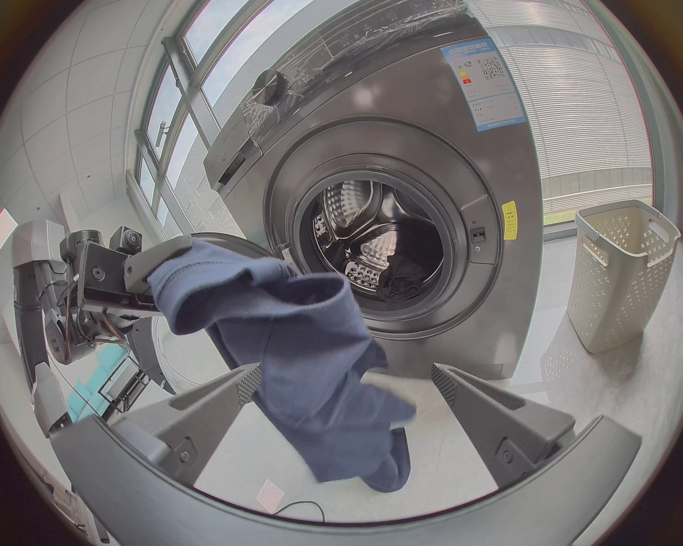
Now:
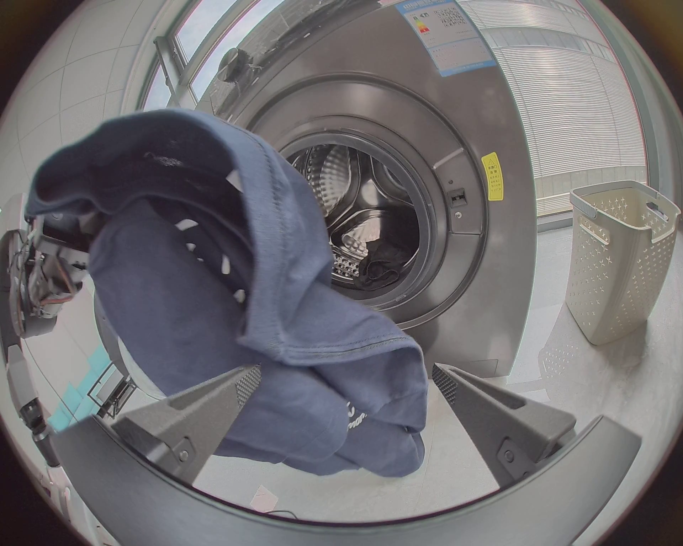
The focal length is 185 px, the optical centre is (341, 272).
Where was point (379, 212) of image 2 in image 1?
[398, 226]
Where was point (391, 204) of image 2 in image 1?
[409, 218]
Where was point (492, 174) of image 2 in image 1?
[509, 218]
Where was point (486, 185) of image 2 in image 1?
[503, 226]
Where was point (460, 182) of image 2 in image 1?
[482, 222]
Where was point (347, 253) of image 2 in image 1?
[365, 262]
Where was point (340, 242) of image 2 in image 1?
[359, 251]
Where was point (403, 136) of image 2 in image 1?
[436, 179]
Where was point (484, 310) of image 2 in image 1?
[492, 324]
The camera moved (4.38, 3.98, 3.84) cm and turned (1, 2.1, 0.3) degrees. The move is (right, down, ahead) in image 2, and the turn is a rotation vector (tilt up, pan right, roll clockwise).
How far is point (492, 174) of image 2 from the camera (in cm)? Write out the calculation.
In image 1: (509, 218)
Lens distortion: too large to triangulate
Depth by eye: about 15.3 cm
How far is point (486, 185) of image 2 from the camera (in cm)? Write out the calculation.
In image 1: (503, 226)
Lens distortion: too large to triangulate
Depth by eye: about 16.3 cm
